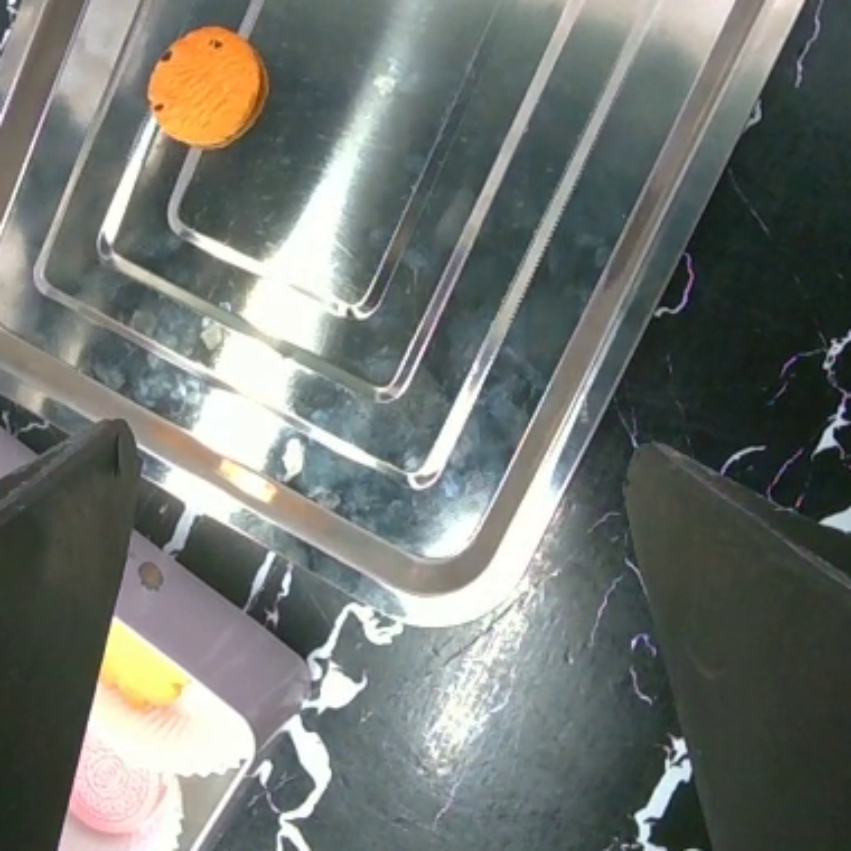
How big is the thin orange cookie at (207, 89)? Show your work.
True size ~ 4.3 cm
Edges: (182, 141), (236, 33)
Apparent size = sqrt((236 - 182)**2 + (141 - 33)**2) = 121 px
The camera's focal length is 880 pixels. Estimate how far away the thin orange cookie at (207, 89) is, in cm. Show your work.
Depth = focal length * true size / apparent size = 880 * 4.3 / 121 = 31.3 cm
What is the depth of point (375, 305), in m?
0.308
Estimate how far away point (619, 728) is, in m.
0.291
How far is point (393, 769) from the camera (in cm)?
31.2
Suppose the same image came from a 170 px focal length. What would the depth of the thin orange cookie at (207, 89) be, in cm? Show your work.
Depth = focal length * true size / apparent size = 170 * 4.3 / 121 = 6.0 cm
